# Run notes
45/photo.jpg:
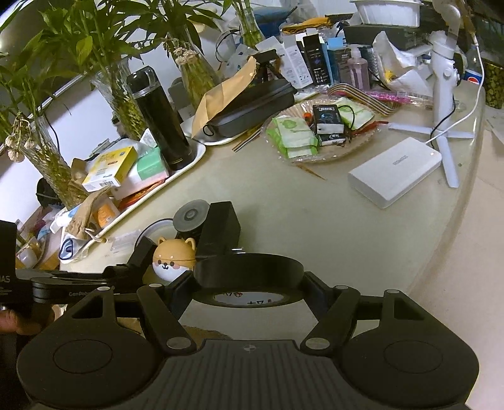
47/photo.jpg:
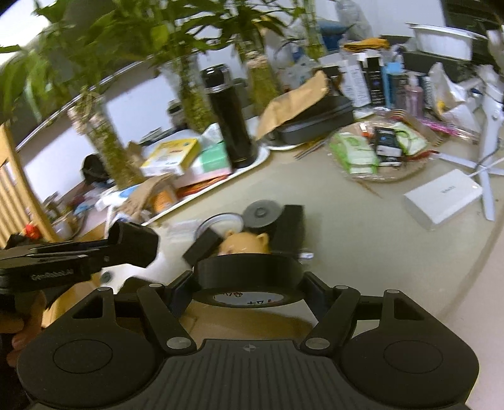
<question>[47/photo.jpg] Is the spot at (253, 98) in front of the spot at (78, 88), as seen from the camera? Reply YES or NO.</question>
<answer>NO</answer>
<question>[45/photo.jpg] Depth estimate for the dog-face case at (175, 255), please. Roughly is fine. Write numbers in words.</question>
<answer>twenty-seven centimetres</answer>
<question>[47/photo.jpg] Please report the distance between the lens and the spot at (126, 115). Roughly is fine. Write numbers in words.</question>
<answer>ninety-three centimetres</answer>
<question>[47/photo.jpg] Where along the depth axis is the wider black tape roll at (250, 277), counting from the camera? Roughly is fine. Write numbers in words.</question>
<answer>eleven centimetres</answer>
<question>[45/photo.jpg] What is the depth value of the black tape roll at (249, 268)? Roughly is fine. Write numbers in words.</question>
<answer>ten centimetres</answer>
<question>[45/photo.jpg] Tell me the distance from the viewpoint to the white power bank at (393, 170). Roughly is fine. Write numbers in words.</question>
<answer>twenty-eight centimetres</answer>
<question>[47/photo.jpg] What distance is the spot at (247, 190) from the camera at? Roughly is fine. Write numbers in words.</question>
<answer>forty-eight centimetres</answer>
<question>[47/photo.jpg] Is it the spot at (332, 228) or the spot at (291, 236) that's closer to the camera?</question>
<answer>the spot at (291, 236)</answer>
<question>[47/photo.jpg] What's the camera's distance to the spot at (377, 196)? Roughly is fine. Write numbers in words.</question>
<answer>thirty-five centimetres</answer>
